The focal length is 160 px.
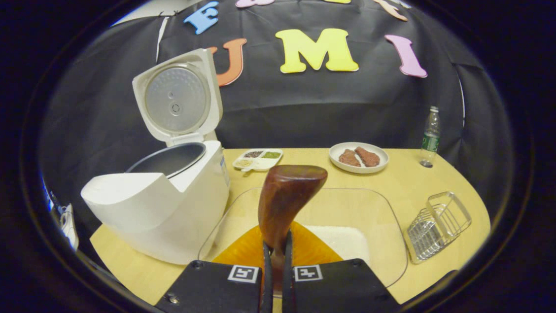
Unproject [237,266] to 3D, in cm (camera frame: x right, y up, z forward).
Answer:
(-2.1, -6.5, 6.3)

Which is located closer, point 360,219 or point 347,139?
point 360,219

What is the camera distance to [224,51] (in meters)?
0.571

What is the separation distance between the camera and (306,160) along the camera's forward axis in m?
0.531

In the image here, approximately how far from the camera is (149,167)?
0.874 feet

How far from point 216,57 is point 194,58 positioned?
20.01 inches

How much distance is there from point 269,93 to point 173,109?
1.511 ft

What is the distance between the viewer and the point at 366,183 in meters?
0.364

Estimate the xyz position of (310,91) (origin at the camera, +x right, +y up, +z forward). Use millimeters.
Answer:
(139, 314, 624)

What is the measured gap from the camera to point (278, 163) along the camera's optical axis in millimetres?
523

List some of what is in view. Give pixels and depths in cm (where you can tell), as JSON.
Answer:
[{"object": "bottle", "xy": [430, 137]}, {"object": "wire chopstick holder", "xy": [439, 224]}, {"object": "inner pot", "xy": [168, 158], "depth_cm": 30.6}, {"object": "clear glass tray", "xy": [353, 217]}, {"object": "small divided dish", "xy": [258, 158], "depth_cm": 54.8}, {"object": "wooden spoon", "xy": [286, 197], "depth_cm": 7.8}]

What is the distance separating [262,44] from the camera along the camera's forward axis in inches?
21.67

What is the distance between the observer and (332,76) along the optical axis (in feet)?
1.882

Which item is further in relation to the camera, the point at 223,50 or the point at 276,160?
the point at 223,50

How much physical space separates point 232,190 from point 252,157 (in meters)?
0.201

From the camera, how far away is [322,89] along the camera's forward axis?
609 millimetres

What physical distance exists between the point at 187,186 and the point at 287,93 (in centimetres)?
61.2

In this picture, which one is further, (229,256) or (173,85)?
(173,85)
